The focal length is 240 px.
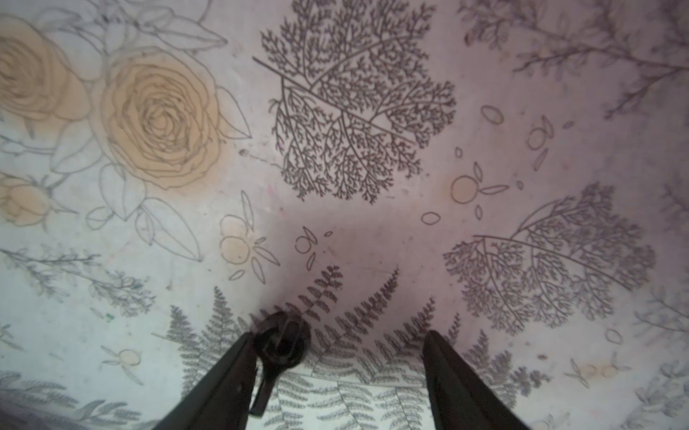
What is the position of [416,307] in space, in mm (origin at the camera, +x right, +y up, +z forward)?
(29, -35, 93)

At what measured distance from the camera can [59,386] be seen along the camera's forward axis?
0.104 metres

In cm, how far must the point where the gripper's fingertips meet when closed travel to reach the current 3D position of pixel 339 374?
1.6

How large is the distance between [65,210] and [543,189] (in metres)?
0.163

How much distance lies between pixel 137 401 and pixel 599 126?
0.660 feet

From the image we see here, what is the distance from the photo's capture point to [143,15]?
0.223 ft

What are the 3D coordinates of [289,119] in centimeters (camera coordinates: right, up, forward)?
(-1.6, 2.6, 7.5)

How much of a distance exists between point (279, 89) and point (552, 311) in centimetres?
12.4

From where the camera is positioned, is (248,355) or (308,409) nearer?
(248,355)

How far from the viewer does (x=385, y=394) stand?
0.343 ft

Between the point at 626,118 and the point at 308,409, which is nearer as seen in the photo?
the point at 626,118

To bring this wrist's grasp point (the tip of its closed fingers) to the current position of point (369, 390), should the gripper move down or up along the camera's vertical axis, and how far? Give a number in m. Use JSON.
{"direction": "down", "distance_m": 0.022}

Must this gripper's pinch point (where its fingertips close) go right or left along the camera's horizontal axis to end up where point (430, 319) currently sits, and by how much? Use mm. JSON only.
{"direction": "right", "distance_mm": 36}

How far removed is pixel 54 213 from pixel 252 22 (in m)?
0.091

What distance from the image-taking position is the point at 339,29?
69 mm

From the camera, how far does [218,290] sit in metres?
0.091

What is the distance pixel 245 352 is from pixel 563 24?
13.7 cm

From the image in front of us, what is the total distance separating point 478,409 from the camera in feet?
0.196

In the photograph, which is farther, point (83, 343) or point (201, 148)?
point (83, 343)

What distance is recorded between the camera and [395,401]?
0.106 meters

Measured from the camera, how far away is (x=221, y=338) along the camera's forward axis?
97 mm

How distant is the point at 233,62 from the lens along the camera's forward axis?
0.071m

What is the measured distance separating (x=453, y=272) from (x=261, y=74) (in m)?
0.090

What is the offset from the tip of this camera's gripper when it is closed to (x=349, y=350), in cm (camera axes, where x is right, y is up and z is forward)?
(0.5, -0.3, 0.4)

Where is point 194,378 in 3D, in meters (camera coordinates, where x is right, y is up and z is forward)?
(-0.062, -0.067, 0.103)
